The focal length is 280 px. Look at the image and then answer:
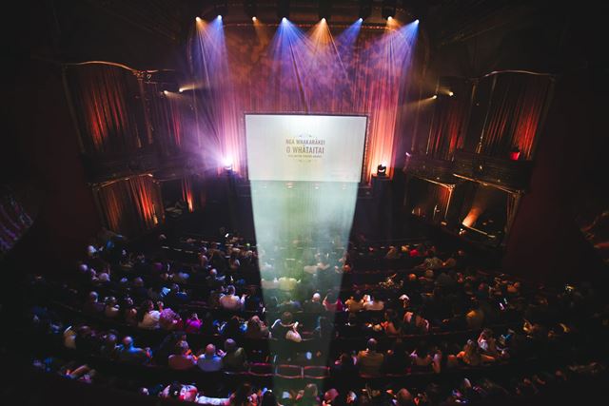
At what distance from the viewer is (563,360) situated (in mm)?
4723

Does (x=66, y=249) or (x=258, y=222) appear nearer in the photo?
(x=66, y=249)

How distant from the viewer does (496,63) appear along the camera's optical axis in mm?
7910

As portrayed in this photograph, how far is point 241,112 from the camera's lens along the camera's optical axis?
11.6 metres

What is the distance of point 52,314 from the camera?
18.0 feet

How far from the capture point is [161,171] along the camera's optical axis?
32.9 feet

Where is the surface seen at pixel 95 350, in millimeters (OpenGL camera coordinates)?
(-3458, -2442, -4715)

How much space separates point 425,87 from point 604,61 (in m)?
5.47

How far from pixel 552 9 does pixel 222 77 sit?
33.2ft

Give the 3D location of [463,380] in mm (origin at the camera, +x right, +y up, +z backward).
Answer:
(2448, -2733, -4375)

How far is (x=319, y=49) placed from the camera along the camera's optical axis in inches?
431

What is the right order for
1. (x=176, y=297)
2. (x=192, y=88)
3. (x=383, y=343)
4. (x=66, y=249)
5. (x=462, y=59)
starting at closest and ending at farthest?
(x=383, y=343)
(x=176, y=297)
(x=66, y=249)
(x=462, y=59)
(x=192, y=88)

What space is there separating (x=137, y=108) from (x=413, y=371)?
1018 centimetres

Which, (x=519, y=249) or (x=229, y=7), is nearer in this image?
(x=519, y=249)

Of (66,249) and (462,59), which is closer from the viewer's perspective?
(66,249)

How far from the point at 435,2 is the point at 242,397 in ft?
38.9

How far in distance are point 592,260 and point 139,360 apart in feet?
30.7

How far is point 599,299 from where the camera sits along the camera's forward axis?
5945mm

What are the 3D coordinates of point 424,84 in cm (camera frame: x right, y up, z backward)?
(459, 454, -1086)

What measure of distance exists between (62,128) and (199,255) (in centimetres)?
456

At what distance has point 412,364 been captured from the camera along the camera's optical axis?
4.86m

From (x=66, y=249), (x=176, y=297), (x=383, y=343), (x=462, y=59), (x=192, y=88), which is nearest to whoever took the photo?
(x=383, y=343)

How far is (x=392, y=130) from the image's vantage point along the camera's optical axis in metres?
11.7
